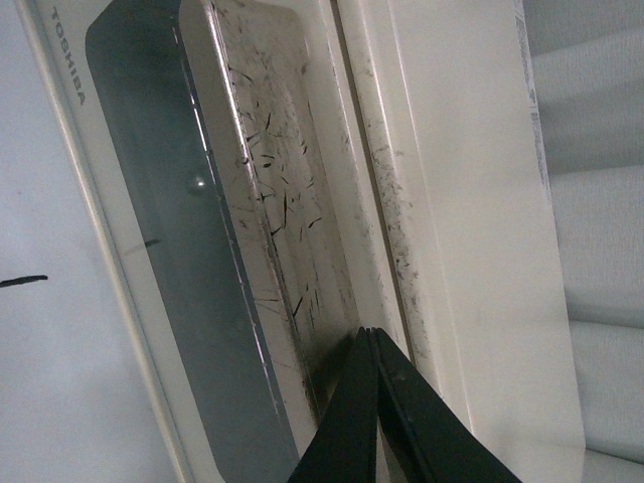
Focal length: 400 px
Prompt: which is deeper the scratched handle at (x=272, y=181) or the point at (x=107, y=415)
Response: point at (x=107, y=415)

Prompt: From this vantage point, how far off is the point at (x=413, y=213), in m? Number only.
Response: 0.099

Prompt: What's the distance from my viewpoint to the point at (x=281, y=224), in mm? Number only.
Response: 86

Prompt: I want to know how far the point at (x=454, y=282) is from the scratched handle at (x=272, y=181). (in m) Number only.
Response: 0.063

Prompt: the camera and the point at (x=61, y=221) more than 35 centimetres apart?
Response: No.

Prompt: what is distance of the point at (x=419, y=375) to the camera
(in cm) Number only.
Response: 7.9

